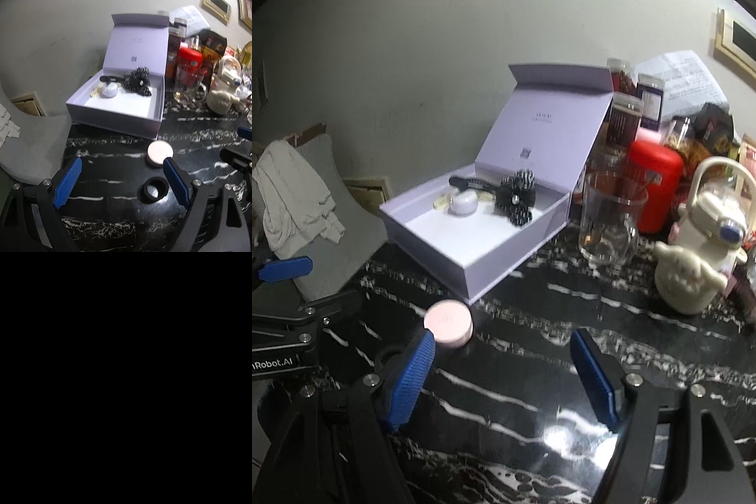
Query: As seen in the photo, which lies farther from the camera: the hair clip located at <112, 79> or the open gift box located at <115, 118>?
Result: The more distant is the hair clip.
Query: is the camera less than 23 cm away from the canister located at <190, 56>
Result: no
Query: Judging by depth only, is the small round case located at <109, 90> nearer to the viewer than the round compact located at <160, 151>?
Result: no
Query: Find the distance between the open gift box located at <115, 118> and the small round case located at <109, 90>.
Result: roughly 13.2 cm
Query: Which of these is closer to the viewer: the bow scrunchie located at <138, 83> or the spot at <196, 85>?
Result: That's the spot at <196, 85>.
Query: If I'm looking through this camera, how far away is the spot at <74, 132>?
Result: I'd estimate 27.6 cm.
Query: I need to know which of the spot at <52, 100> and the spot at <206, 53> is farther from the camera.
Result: The spot at <52, 100> is the more distant one.
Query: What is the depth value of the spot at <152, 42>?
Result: It's 35.0 cm away.
